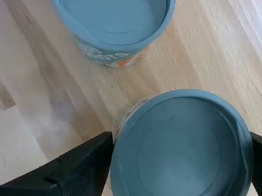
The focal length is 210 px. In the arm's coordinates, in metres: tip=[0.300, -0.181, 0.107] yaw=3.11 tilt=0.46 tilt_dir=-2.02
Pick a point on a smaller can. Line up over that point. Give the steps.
Smaller can: at (111, 21)
Going straight down, the gripper lands at: (181, 143)
Error right in the picture ≈ -0.037 m
Error up in the picture ≈ 0.063 m
Picture right, in the arm's axes = (cos(yaw), sin(yaw)) = (cos(3.11), sin(3.11)) = (-1.000, 0.032)
Picture up, in the arm's axes = (-sin(yaw), cos(yaw)) = (-0.032, -1.000)
Move = error right · picture right + error up · picture up = -0.037 · (-1.000, 0.032) + 0.063 · (-0.032, -1.000) = (0.035, -0.064) m
Target = tip + move = (0.300, -0.181) + (0.035, -0.064) = (0.335, -0.245) m
Distance to move = √(0.035² + (-0.064)²) = 0.073 m
Already lined up (within 0.02 m)? 0.073 ≥ 0.02, so no
